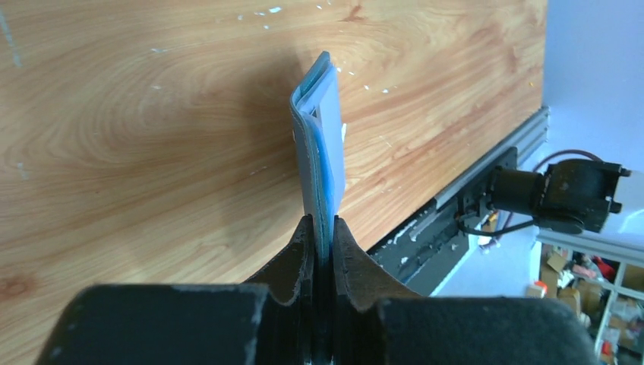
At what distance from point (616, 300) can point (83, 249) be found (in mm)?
5265

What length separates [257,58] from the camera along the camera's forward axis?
0.203 metres

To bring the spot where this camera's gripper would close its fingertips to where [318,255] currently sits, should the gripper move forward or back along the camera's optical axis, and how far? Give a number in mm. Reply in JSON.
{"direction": "back", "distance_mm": 51}

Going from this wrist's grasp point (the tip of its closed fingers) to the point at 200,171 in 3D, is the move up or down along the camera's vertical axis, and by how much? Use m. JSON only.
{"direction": "up", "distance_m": 0.026}

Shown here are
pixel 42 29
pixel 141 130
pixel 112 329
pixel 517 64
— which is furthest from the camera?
pixel 517 64

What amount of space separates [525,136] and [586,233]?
27.2cm

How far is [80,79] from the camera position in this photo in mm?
145

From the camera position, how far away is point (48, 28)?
0.445ft

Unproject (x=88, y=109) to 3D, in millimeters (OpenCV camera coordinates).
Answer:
(-110, -35, 149)

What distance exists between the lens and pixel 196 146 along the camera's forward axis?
0.186 m

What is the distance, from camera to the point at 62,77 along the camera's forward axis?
0.463 feet

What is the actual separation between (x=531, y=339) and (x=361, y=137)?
10.11 inches

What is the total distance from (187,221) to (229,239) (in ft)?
0.101

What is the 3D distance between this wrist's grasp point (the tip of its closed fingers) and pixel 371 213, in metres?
0.166

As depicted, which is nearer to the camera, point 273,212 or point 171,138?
point 171,138

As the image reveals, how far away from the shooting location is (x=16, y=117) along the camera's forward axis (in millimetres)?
133

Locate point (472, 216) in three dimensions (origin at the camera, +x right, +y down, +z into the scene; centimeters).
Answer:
(19.9, 4.2, 44.9)

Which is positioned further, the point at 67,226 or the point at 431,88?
the point at 431,88

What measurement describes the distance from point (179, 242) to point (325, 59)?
0.451ft

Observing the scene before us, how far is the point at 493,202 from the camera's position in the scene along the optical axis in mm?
481

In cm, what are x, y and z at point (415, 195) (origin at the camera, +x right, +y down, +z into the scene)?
(9.6, 1.0, 36.0)

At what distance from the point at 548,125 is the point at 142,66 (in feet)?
2.505

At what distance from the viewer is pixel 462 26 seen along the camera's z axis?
1.218 ft

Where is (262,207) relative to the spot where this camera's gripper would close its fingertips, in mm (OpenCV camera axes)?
(-43, -3, 74)

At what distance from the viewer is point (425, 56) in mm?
329

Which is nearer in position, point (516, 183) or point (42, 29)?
point (42, 29)

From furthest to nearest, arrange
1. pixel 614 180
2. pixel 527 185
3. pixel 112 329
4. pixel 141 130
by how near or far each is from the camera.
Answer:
1. pixel 527 185
2. pixel 614 180
3. pixel 141 130
4. pixel 112 329
